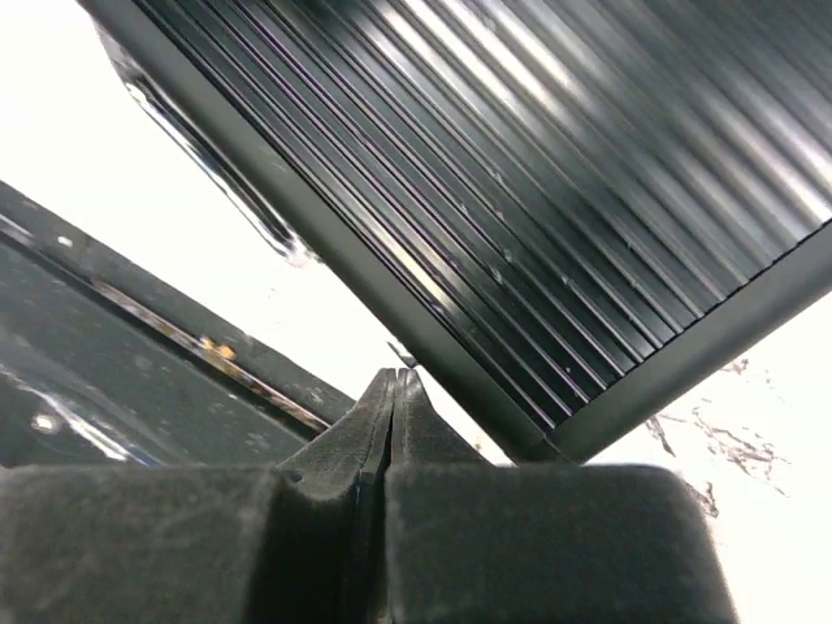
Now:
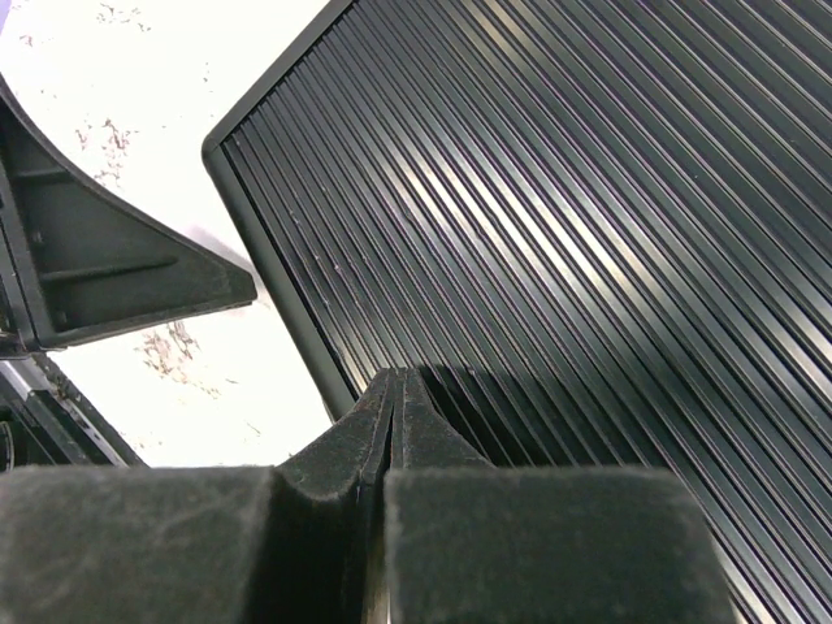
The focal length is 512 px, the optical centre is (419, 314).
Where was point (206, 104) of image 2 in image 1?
out of view
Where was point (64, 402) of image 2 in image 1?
out of view
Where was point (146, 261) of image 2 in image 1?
out of view
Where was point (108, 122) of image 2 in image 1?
out of view
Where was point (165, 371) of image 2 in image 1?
out of view
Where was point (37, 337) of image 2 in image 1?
out of view
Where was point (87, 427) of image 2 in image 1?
out of view
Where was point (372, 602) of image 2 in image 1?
on the gripper
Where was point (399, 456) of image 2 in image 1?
on the gripper
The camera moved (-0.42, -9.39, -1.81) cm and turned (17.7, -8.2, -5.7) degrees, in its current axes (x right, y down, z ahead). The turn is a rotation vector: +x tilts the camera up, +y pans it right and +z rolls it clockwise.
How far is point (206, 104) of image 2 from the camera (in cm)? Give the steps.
Same point in image 1: out of view, so can't triangulate
Depth ≈ 29.7 cm
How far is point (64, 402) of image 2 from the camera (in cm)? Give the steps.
Same point in image 1: out of view, so can't triangulate
Depth ≈ 33.9 cm
